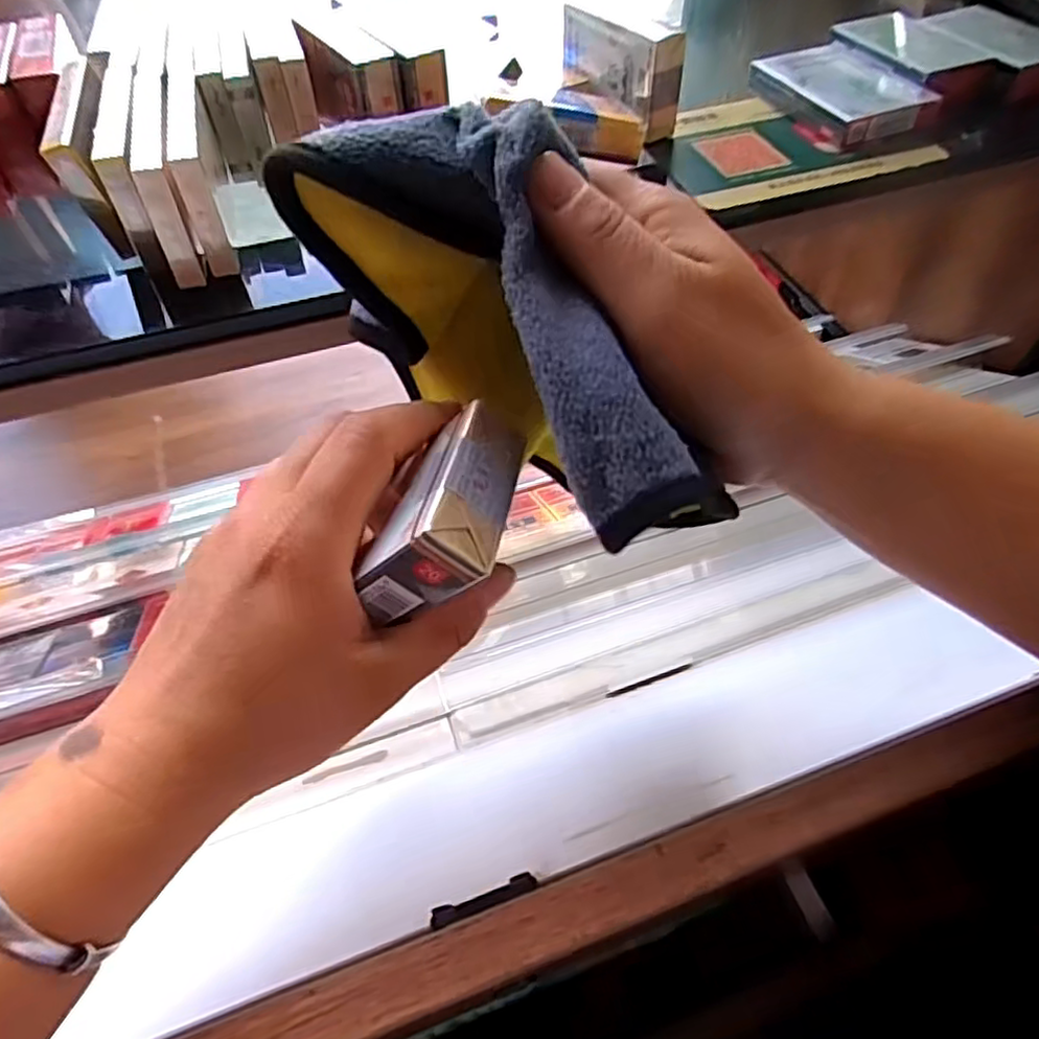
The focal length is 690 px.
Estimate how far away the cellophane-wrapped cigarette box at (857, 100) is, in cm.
42.2
